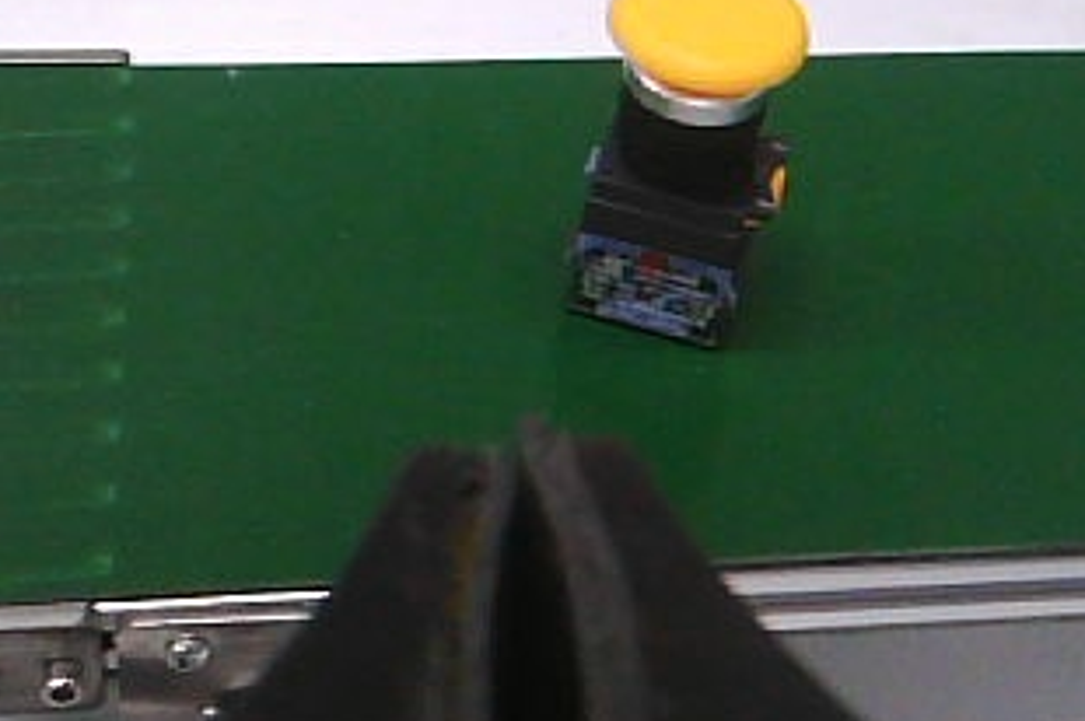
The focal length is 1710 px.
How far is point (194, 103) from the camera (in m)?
0.404
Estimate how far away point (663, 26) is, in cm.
31.4
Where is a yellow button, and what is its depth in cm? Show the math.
Pixel: (705, 26)
Edge pixels: (610, 28), (806, 28)
Size in the image = 806 - 610 = 196 px
Real size ≈ 3.6 cm
Depth = focal length × real size / size in the image = 1710 × 3.6 / 196 = 31.4 cm
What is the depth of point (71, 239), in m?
0.369
